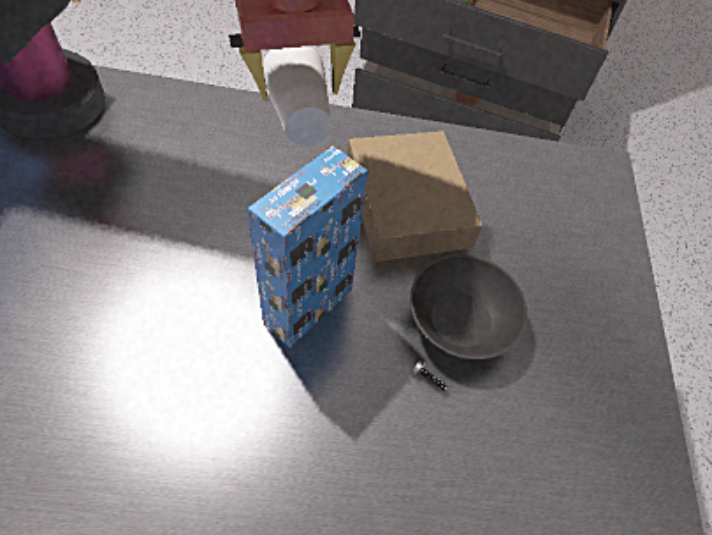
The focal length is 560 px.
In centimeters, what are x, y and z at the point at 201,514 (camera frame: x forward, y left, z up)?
(47.9, 13.0, -21.0)

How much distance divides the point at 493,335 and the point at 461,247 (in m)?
0.117

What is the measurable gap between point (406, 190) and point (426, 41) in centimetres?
89.8

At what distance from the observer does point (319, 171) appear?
45.4 cm

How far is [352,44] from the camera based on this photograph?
53.7cm

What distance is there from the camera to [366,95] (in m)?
1.663

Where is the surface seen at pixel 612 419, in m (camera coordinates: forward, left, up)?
(0.551, -0.265, -0.156)

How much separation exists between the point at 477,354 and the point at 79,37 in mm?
1728

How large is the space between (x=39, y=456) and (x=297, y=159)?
0.416 m

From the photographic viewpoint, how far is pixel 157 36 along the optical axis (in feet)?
6.019

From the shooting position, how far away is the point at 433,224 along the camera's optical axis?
617 mm

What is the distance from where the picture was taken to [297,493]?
493mm

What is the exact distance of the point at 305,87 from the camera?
0.559 metres

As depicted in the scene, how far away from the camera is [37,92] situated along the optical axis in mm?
672
